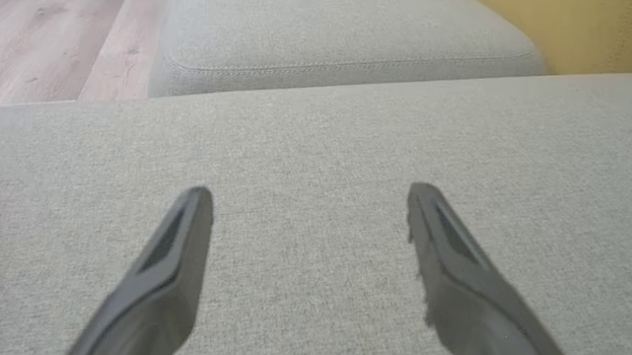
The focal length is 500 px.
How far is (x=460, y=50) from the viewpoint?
2.207 ft

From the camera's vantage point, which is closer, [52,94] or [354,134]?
[354,134]

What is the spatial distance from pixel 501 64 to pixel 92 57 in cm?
126.0

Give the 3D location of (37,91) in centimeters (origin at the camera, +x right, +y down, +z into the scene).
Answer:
(-73.8, -22.7, 127.9)

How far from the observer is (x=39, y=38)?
1.607 m

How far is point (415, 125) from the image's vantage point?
0.401 m

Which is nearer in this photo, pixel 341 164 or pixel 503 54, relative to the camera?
pixel 341 164

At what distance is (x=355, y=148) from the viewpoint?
0.368m

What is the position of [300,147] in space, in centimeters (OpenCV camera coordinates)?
(-1.1, -2.3, 37.1)

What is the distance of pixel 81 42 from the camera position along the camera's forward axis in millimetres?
1588

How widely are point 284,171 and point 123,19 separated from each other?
171.4 cm

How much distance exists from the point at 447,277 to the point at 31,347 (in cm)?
22.2

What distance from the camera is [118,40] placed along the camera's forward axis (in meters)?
1.617

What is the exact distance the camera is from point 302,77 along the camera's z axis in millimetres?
626

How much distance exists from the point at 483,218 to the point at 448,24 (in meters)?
0.483

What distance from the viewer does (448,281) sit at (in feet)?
0.262

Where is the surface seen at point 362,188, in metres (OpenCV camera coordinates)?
(0.031, 0.007, 0.326)

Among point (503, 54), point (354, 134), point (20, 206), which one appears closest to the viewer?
point (20, 206)

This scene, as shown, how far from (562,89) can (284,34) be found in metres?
0.349

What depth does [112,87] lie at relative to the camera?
1.315 meters

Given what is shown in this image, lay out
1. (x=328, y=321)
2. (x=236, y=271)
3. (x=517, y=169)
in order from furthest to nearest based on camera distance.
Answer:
(x=517, y=169), (x=236, y=271), (x=328, y=321)

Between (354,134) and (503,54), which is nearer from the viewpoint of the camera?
(354,134)

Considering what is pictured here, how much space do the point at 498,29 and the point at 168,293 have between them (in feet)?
2.486
